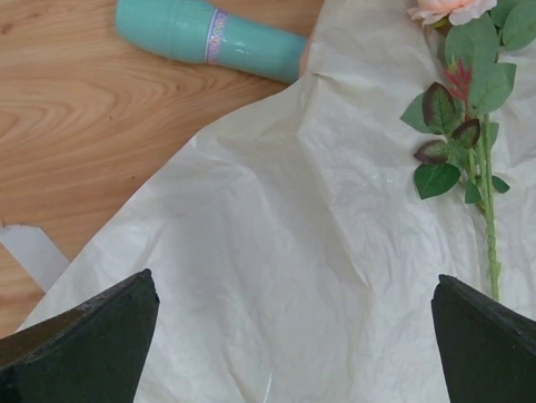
wondering how long the teal cylinder located at (170,21) is
[millimeters] 123 millimetres, roughly.
Find the true width of the teal cylinder located at (170,21). [millimeters] 37 millimetres wide.
What's the camera's distance to the paper located at (285,233) (millimeters)? 309 millimetres or so.
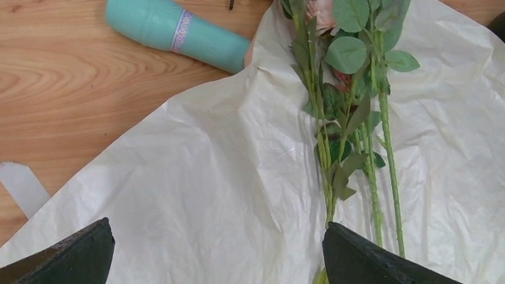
wondering how long the teal tube located at (143,15) is
[millimeters] 122 millimetres, roughly.
Find the true width of the teal tube located at (143,15). [millimeters] 36 millimetres wide.
What's the camera's distance to the paper located at (203,188) (millimeters)? 295 millimetres or so.
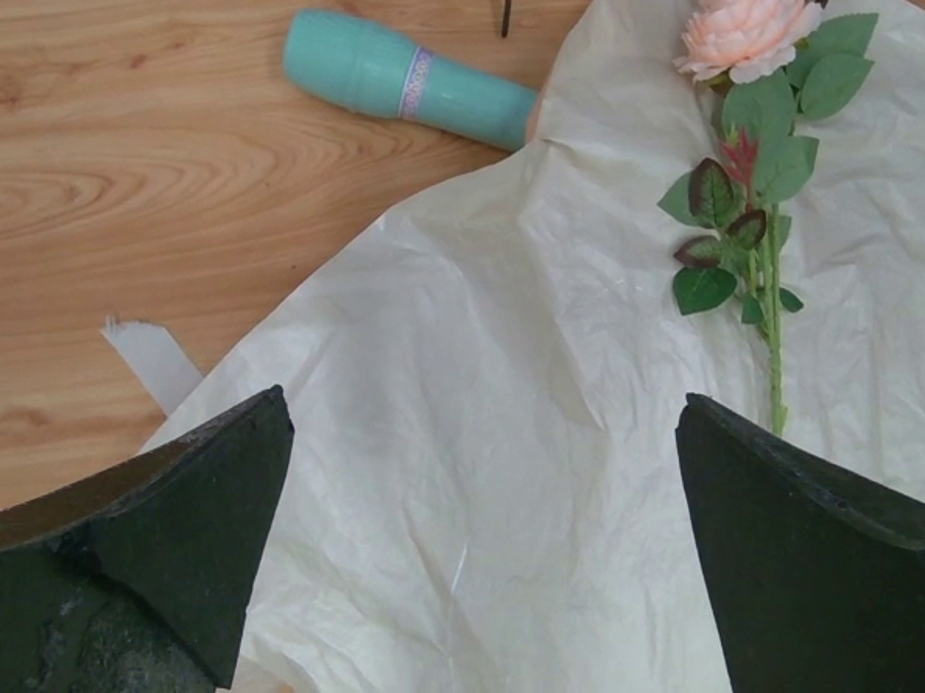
What's the camera's distance to the teal tube located at (352,61) (millimeters)? 323 millimetres or so.
